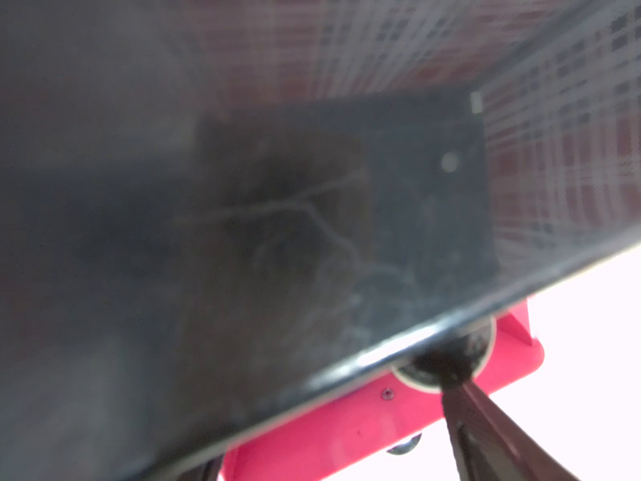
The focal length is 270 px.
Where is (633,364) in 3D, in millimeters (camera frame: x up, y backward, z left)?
(-123, -265, -331)

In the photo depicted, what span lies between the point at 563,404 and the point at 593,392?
0.04 meters

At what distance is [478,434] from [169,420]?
0.275 feet

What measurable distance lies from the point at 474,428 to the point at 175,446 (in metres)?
0.08

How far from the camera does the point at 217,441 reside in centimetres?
8.2

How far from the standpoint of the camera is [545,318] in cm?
24.1

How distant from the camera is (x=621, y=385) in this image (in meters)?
0.27

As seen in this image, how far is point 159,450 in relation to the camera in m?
0.07

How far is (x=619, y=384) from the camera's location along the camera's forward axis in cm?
26.5

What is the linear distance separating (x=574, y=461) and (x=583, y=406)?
0.189 feet

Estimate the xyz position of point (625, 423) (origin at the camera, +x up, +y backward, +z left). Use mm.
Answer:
(-184, -272, -328)

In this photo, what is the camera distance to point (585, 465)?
26.9cm

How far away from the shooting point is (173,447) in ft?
0.23

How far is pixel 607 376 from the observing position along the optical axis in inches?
10.27

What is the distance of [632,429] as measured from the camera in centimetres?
27.4

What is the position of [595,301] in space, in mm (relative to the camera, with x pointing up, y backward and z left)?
(-56, -248, -269)
